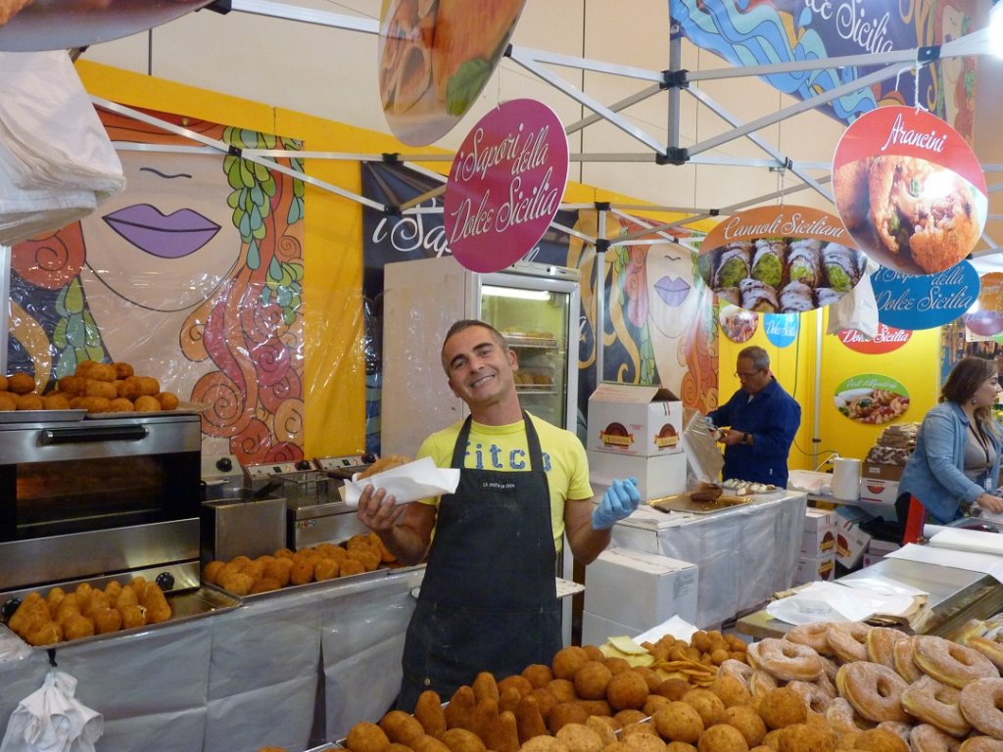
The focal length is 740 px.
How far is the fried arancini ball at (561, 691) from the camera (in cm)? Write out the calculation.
Endpoints: (547, 688), (574, 688)
Real size ≈ 6.3 cm
Size in pixels = 574 - 547 = 27 px
Distance from the camera = focal length · real size / size in pixels = 740 · 6.3 / 27 = 172.7 cm
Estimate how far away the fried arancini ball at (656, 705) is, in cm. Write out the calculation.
Endpoints: (643, 712), (664, 696)
Real size ≈ 5.8 cm
Size in pixels = √((664 - 643)² + (712 - 696)²) = 26 px
Distance from the camera = focal length · real size / size in pixels = 740 · 5.8 / 26 = 165.1 cm
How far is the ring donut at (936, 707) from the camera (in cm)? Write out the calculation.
Endpoints: (902, 696), (971, 728)
Real size ≈ 15.7 cm
Size in pixels = √((971 - 902)² + (728 - 696)²) = 76 px
Distance from the camera = focal length · real size / size in pixels = 740 · 15.7 / 76 = 152.9 cm
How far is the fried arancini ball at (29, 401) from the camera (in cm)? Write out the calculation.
Endpoints: (14, 399), (45, 398)
Real size ≈ 11.8 cm
Size in pixels = √((45 - 14)² + (399 - 398)²) = 31 px
Distance from the camera = focal length · real size / size in pixels = 740 · 11.8 / 31 = 281.7 cm
